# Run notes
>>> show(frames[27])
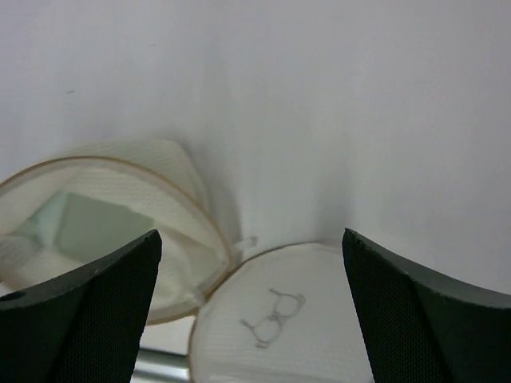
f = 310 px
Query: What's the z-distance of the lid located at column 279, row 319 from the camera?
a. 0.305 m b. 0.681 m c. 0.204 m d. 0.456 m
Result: a.
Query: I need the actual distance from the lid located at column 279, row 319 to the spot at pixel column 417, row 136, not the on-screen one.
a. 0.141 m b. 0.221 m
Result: b.
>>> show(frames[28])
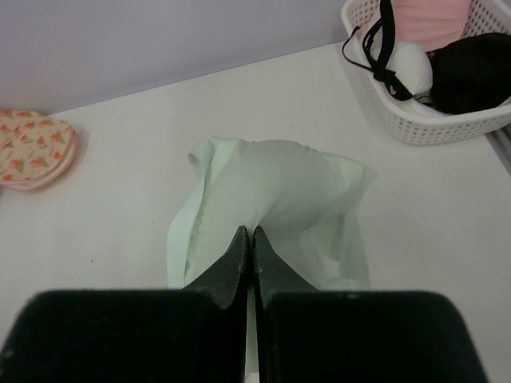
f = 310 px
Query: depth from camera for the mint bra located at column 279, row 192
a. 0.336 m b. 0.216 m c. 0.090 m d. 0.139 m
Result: d.
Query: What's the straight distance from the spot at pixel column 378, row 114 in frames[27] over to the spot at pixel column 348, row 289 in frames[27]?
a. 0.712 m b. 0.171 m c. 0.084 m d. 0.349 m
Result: b.
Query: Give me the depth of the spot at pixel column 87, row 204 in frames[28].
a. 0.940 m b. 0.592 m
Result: b.
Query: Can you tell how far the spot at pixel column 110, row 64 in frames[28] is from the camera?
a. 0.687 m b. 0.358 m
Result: a.
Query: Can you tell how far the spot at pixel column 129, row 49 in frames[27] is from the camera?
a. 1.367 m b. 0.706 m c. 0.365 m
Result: c.
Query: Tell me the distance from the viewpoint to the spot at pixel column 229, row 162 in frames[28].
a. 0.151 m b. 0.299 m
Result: a.
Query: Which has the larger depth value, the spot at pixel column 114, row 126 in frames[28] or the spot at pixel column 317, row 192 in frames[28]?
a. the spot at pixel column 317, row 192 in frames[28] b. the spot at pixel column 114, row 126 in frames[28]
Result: b.
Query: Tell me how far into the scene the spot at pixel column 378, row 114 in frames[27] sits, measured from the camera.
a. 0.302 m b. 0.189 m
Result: a.
